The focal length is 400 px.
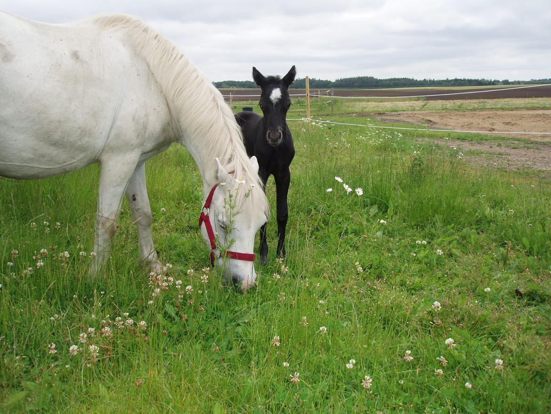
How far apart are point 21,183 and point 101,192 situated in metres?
1.90

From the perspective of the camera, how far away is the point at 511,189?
196 inches

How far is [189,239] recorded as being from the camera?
4.12 metres

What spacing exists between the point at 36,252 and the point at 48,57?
4.47ft

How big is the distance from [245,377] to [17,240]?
2.09 m

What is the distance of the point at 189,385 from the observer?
1.92 metres

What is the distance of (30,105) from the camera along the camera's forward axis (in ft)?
8.89

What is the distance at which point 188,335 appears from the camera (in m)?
2.38

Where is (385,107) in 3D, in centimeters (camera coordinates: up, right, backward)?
(623, 691, -2517)

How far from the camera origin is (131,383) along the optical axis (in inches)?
75.8

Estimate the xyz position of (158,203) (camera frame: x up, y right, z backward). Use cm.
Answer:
(4, -146, -501)

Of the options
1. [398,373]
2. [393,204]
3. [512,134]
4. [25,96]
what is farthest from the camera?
[512,134]

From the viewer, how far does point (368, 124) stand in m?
12.2

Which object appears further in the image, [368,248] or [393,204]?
[393,204]

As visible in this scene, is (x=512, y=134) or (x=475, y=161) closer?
(x=475, y=161)

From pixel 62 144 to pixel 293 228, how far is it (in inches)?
93.8

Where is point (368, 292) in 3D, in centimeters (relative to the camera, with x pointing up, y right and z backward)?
(-64, 70, -303)

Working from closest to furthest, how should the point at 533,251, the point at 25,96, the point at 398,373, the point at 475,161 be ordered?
the point at 398,373 < the point at 25,96 < the point at 533,251 < the point at 475,161

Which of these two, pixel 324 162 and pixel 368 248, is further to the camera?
pixel 324 162

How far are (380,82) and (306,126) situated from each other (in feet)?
125

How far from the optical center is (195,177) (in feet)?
20.0

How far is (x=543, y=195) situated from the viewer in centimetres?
469

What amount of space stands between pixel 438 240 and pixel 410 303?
133 cm
